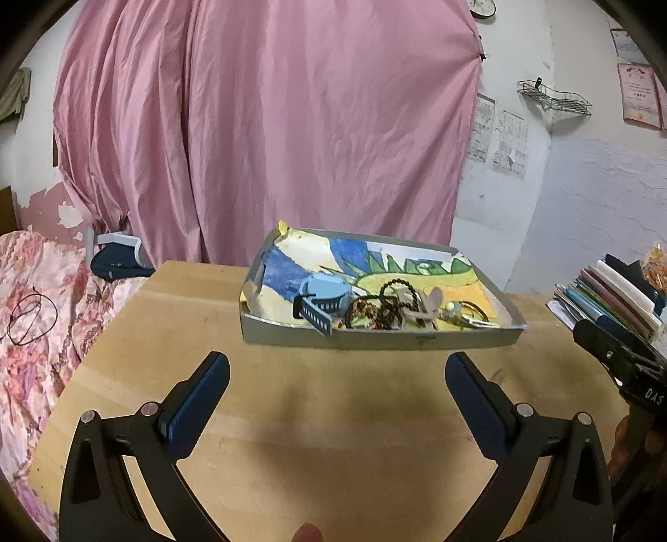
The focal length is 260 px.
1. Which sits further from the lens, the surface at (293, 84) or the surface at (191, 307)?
the surface at (293, 84)
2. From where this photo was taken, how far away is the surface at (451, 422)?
about 18.7 centimetres
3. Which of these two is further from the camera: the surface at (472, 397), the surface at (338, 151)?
the surface at (338, 151)
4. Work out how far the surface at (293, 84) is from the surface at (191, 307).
about 75.0 centimetres
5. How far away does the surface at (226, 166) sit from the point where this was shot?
about 72.3 centimetres
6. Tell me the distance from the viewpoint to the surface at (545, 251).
about 84.9 centimetres
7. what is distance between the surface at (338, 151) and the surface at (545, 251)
about 97.3 centimetres
